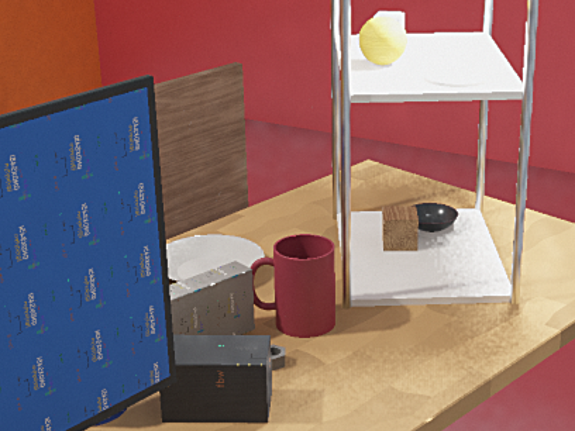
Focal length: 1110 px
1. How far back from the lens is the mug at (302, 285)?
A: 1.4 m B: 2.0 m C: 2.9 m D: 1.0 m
A
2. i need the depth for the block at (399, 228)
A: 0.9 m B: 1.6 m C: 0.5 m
B
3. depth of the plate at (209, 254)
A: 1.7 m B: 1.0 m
A
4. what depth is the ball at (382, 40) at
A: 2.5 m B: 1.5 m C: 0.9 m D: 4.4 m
B
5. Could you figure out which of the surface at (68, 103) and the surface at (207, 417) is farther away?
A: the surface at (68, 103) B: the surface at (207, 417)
B
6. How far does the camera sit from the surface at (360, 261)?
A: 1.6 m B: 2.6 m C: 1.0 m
A
